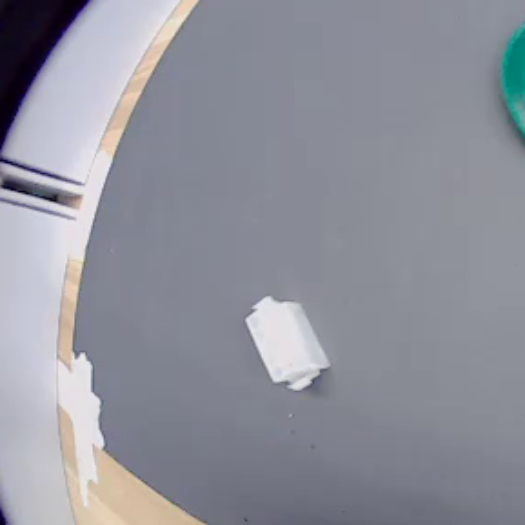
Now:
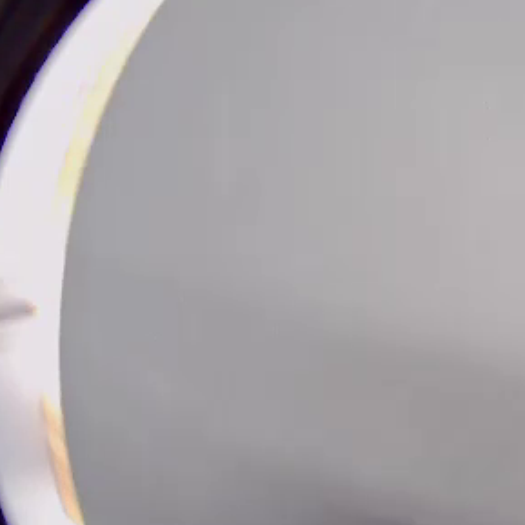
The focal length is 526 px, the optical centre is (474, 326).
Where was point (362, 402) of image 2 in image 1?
[258, 188]
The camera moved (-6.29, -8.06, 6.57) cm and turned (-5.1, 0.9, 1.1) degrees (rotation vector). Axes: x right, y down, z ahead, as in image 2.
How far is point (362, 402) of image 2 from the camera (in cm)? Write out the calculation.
Same point in image 1: (258, 188)
Lens distortion: too large to triangulate
Estimated depth ≈ 10.0 cm
